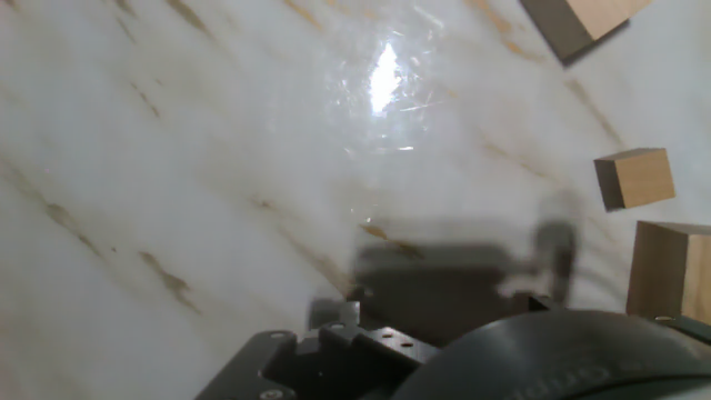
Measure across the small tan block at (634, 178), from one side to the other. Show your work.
Actual size ≈ 3.1 cm
Edges: (629, 152), (641, 205)
Size in pixels = √((641 - 629)² + (205 - 152)²) = 54 px
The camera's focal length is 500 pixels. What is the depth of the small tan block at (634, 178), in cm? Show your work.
Depth = focal length · actual size / size in pixels = 500 · 3.1 / 54 = 28.7 cm
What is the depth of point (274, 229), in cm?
33.0
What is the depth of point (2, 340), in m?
0.342
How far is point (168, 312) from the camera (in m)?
0.337
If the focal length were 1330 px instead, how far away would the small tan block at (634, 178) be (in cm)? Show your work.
Depth = focal length · actual size / size in pixels = 1330 · 3.1 / 54 = 76.4 cm
